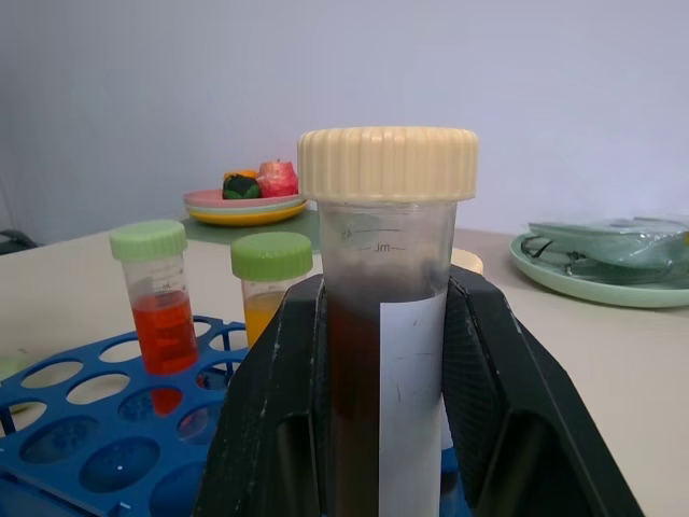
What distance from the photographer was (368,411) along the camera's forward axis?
8.1 cm

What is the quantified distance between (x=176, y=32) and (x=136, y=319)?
2.560ft

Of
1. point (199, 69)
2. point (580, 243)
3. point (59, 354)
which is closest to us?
point (59, 354)

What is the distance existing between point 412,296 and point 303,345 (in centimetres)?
2.1

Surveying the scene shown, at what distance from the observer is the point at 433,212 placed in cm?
7.3

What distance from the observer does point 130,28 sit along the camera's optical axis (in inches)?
33.43

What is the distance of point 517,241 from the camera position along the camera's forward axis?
0.493 m

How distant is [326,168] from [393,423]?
0.159 ft

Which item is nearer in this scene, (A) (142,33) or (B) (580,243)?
(B) (580,243)

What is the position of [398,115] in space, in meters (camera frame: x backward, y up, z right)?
(-0.640, 0.222, 0.091)

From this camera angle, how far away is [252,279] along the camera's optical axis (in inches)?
6.68

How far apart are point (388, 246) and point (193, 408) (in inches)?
6.06

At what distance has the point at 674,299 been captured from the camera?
1.158 ft

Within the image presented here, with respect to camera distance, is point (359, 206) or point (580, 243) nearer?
point (359, 206)

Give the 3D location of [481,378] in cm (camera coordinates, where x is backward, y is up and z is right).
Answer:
(-6.3, -1.8, 2.2)

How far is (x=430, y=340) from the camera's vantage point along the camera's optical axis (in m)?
0.079

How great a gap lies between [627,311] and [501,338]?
37.8 cm

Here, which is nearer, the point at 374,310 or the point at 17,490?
the point at 374,310

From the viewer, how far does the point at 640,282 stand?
1.294ft

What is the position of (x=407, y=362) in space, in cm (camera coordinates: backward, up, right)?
(-7.7, -1.8, 1.3)

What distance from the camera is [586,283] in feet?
1.233

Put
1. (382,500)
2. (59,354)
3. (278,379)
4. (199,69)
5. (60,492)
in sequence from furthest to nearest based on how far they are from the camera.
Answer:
(199,69) → (59,354) → (60,492) → (382,500) → (278,379)
